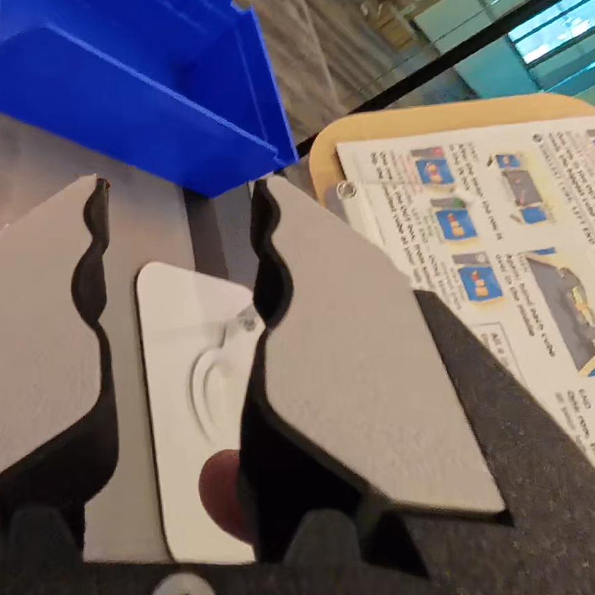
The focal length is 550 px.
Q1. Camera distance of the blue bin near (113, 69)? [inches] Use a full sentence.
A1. The depth at the blue bin near (113, 69) is 13.6 inches.

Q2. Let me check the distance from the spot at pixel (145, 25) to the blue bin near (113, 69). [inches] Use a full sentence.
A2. The 3D distance between the spot at pixel (145, 25) and the blue bin near (113, 69) comes to 9.7 inches.

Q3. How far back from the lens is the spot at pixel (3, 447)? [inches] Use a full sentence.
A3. The spot at pixel (3, 447) sits 2.5 inches from the camera.

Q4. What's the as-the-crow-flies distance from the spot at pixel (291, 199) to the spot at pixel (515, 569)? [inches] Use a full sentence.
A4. A string stretched from the spot at pixel (291, 199) to the spot at pixel (515, 569) would measure 2.9 inches.

